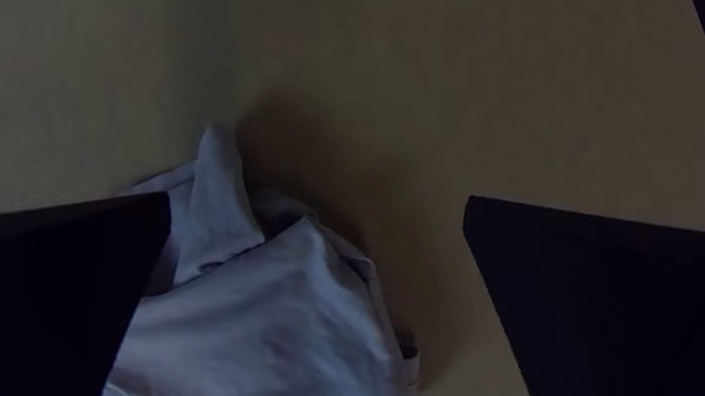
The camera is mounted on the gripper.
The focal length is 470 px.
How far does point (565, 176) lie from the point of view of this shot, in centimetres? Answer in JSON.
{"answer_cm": 29.8}
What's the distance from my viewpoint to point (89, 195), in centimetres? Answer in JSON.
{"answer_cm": 32.8}
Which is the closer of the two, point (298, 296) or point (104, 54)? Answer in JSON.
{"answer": "point (298, 296)"}
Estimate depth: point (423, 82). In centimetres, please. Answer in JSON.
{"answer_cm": 31.0}
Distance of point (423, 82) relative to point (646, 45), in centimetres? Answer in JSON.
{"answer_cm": 18.0}
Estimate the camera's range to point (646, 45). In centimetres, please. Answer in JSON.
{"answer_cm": 29.4}
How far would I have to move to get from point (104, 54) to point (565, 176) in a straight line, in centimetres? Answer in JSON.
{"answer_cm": 36.3}
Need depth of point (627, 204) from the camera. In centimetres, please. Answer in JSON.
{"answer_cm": 29.3}
